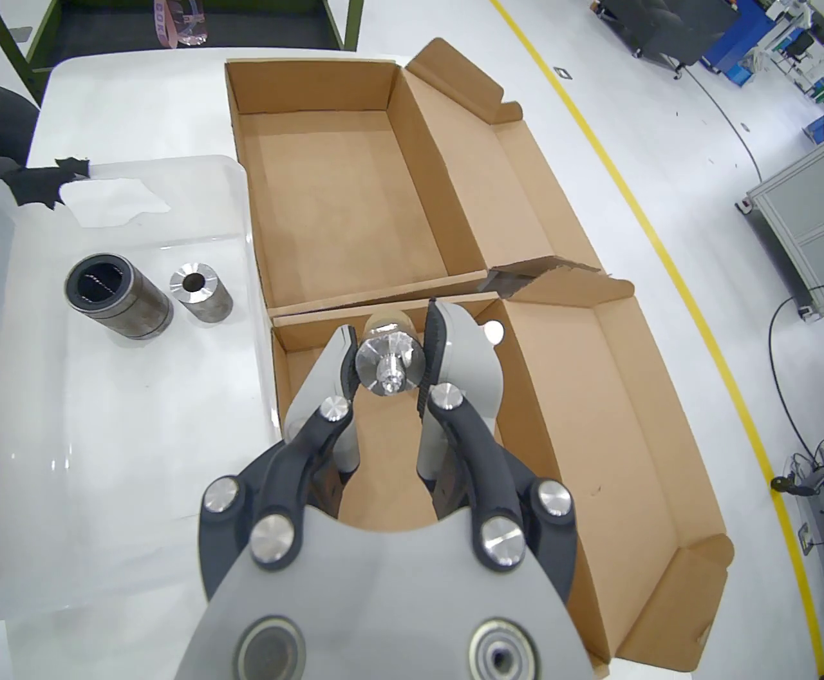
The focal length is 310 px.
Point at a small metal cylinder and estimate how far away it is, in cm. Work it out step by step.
Pixel: (201, 293)
Edges: (179, 268), (227, 316)
Apparent size = sqrt((227 - 179)^2 + (316 - 268)^2) = 68 px
Actual size ≈ 5.8 cm
Distance from the camera = focal length * actual size / apparent size = 310 * 5.8 / 68 = 26.4 cm
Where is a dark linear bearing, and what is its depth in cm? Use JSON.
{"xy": [119, 297], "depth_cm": 22.3}
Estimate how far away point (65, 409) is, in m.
0.247
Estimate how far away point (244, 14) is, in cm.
73.6
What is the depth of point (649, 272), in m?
1.398
